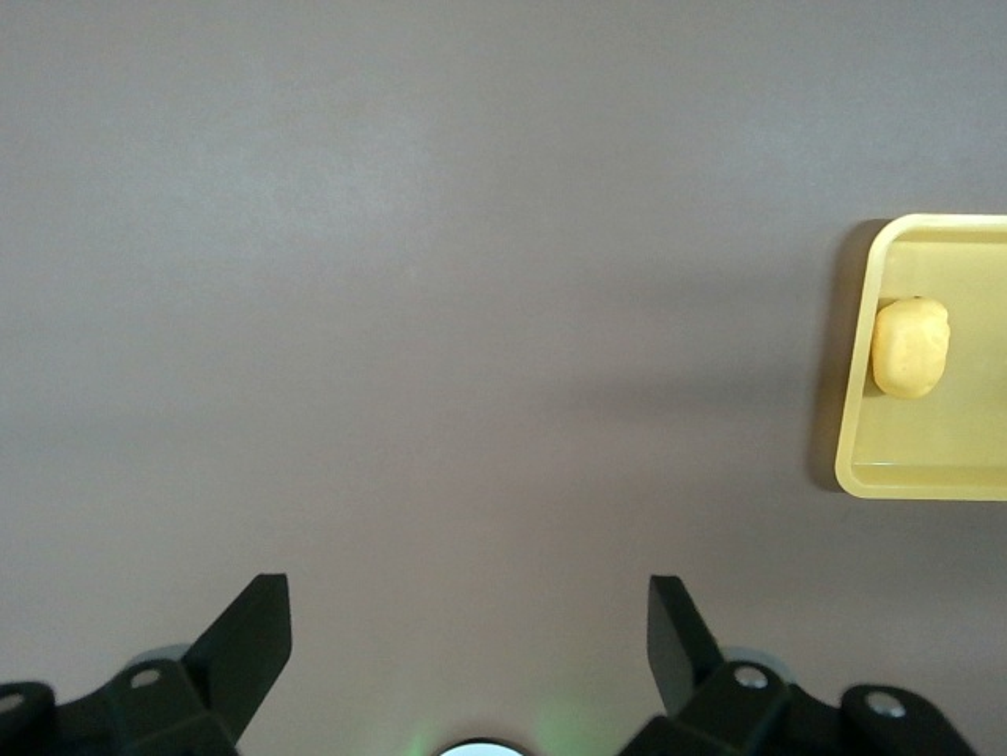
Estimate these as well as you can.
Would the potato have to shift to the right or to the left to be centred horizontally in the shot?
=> left
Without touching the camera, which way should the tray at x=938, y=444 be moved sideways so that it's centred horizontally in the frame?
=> left
